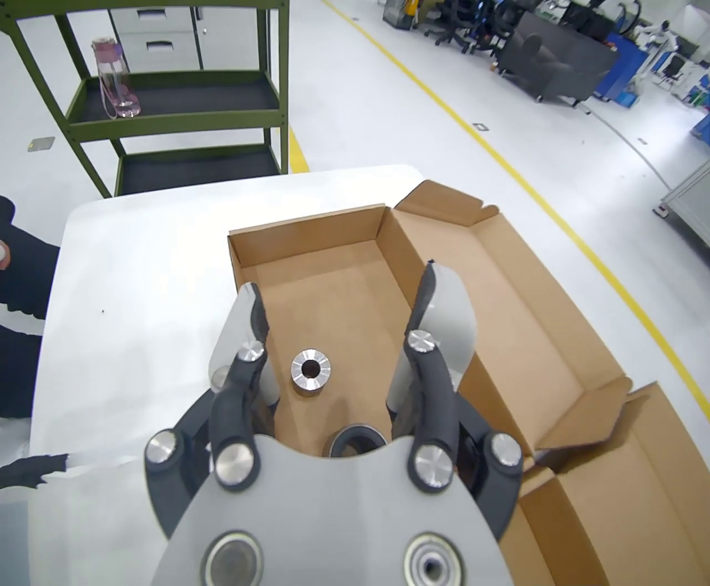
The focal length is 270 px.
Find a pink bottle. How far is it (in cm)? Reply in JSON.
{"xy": [118, 84], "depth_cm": 74.5}
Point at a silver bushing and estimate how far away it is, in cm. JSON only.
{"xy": [311, 372], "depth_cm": 27.8}
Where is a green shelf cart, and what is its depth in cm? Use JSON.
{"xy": [171, 94], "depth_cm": 88.9}
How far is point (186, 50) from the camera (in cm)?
127.3
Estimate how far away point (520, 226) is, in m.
1.38
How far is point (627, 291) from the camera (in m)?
1.24
